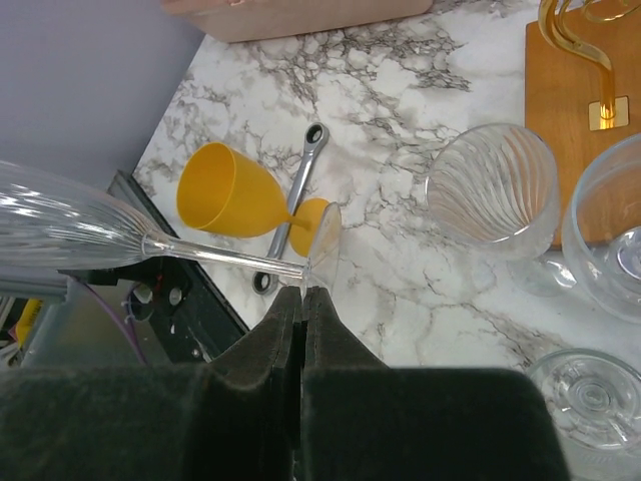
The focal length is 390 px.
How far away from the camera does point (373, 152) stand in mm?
458

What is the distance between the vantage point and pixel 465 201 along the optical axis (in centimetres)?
19.4

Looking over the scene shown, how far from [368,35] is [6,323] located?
2.506 m

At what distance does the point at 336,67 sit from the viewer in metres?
0.521

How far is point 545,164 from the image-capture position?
6.37 inches

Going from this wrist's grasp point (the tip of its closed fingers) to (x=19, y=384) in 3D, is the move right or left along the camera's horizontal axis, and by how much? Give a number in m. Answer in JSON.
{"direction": "left", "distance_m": 0.020}

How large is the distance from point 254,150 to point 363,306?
29.6 cm

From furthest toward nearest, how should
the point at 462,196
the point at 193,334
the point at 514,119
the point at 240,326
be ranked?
the point at 193,334, the point at 240,326, the point at 514,119, the point at 462,196

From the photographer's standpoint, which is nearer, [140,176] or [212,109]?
[212,109]

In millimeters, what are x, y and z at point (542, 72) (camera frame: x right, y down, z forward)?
(193, -150, 343)

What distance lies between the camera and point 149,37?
72.9 centimetres

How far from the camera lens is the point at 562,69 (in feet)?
1.093

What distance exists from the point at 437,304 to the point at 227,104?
476 mm

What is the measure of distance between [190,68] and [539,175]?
740 mm

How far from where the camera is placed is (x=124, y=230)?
0.178 metres

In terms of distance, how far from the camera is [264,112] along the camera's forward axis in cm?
58.7

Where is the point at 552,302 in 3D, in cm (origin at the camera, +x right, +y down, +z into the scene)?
(19.0, 4.9, 32.3)

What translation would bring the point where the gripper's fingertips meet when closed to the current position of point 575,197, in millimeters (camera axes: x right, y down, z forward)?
(106, -37, 5)

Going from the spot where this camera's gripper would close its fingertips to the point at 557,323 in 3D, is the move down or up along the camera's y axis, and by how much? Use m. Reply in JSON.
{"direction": "down", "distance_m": 0.046}

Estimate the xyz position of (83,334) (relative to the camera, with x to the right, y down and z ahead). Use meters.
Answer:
(-0.478, 0.182, 0.776)

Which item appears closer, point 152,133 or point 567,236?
point 567,236

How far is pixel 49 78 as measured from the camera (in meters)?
0.671

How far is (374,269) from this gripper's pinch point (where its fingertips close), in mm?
284

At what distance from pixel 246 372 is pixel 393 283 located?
1.151ft

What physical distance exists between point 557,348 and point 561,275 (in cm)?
6.0

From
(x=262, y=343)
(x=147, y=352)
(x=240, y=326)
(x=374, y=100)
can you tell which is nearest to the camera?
(x=262, y=343)

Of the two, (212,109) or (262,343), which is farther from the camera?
(212,109)
